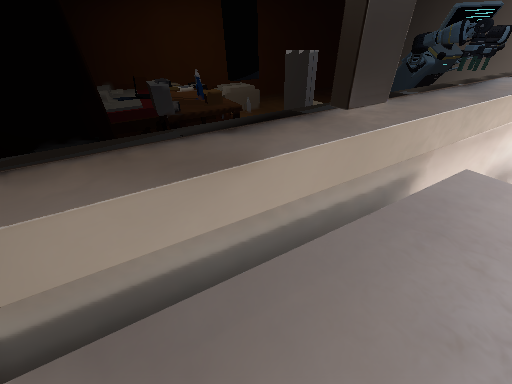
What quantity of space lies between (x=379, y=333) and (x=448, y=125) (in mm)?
353

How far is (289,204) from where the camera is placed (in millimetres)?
506

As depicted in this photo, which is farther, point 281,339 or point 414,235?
point 414,235

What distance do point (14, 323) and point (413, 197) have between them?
0.805 meters

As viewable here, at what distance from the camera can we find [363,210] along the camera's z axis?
0.691 m

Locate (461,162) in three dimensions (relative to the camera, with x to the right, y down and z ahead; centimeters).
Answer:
(84.7, -12.2, 88.6)

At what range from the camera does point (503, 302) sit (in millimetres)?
308

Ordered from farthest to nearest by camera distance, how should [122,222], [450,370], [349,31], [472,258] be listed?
[472,258] > [450,370] > [122,222] > [349,31]

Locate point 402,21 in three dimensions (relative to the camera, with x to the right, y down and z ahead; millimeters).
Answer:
(106, -123, 155)

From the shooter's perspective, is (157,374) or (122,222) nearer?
(122,222)

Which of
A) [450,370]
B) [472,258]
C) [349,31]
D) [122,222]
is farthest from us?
[472,258]

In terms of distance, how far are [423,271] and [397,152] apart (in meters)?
0.201

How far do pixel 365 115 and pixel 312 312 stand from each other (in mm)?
308

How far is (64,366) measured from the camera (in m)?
0.262

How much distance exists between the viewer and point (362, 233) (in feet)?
1.406

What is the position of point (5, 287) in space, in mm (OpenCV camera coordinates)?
(-191, 73, 164)

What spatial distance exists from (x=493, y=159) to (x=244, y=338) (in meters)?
1.472

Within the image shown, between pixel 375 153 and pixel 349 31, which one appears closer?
pixel 349 31

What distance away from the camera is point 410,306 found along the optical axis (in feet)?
1.009

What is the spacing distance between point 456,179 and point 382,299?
1.589 ft

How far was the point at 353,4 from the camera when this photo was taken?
0.144 m

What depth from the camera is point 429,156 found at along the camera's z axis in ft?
2.375

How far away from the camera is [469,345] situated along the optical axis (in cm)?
26.6
